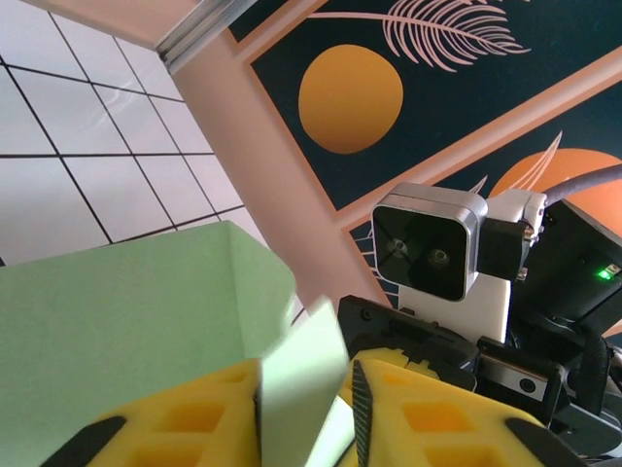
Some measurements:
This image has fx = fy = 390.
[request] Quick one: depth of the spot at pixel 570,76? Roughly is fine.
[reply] roughly 55 cm
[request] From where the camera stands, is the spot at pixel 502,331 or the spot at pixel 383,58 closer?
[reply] the spot at pixel 502,331
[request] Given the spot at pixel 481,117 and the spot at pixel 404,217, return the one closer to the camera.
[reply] the spot at pixel 404,217
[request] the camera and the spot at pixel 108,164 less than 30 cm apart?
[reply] no
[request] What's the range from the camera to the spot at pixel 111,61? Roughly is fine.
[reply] roughly 52 cm
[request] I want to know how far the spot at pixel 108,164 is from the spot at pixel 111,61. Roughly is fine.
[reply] roughly 19 cm
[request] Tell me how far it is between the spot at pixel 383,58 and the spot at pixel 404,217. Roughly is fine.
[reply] roughly 56 cm
